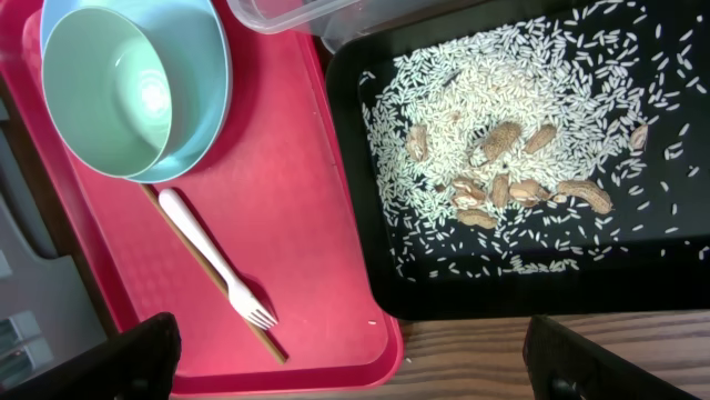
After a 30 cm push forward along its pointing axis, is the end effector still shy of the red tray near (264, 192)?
No
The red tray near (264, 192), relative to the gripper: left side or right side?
left
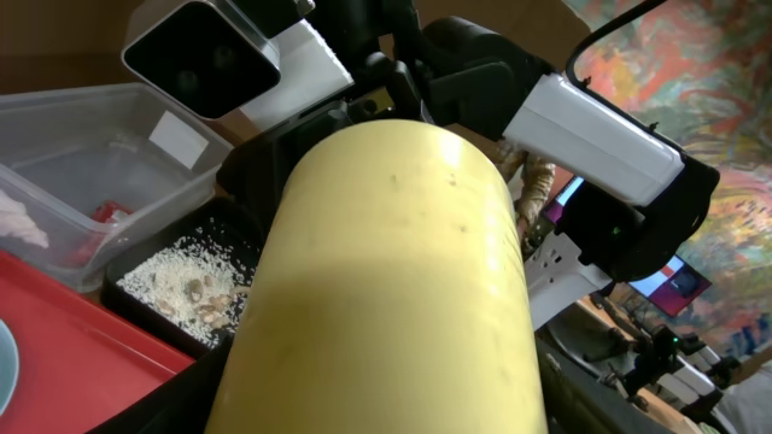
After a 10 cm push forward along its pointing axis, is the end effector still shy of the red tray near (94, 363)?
Yes
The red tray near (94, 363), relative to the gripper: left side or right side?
left
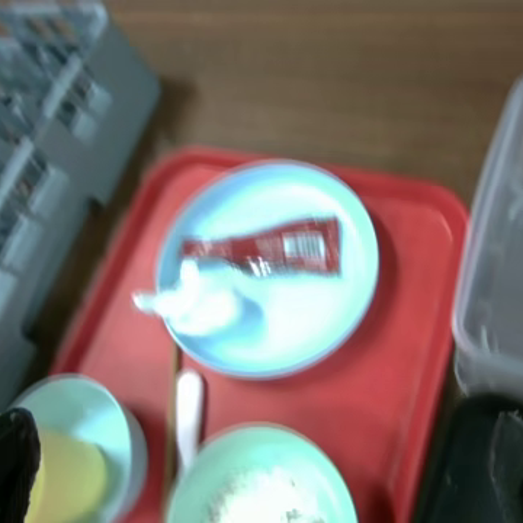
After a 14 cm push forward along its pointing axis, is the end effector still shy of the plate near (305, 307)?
Yes
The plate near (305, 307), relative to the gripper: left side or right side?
right
